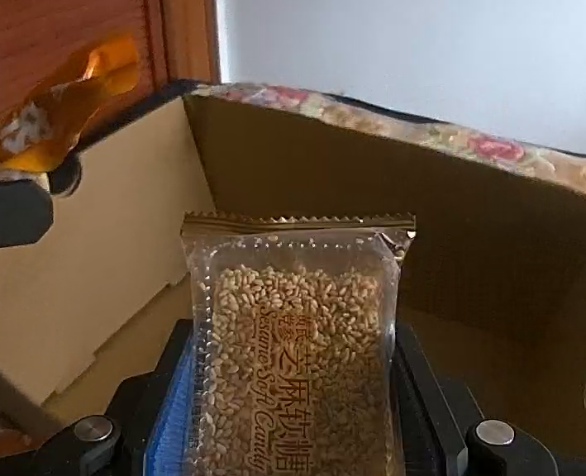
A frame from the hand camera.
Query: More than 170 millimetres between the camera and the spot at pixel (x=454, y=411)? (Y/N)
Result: N.
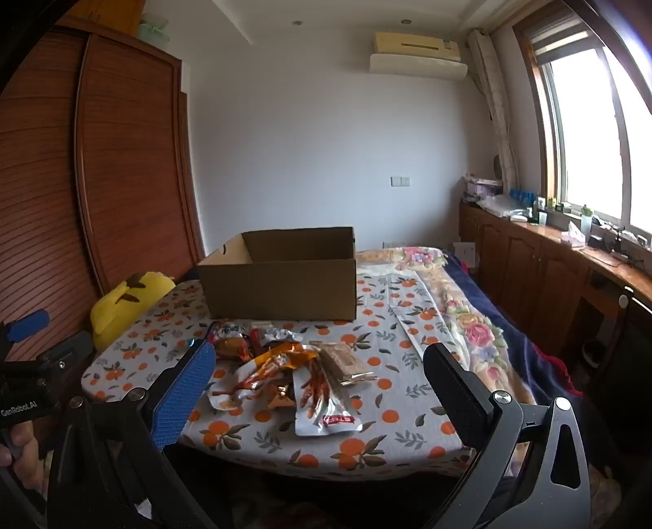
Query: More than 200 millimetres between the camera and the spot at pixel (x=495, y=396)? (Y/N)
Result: N.
